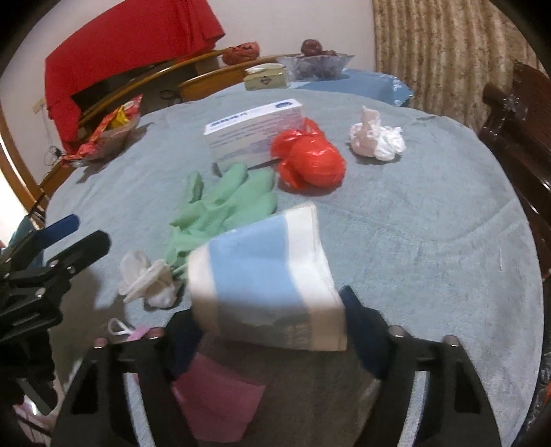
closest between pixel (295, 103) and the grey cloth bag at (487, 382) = Grey cloth bag not visible
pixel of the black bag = Not in frame
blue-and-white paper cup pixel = (255, 272)
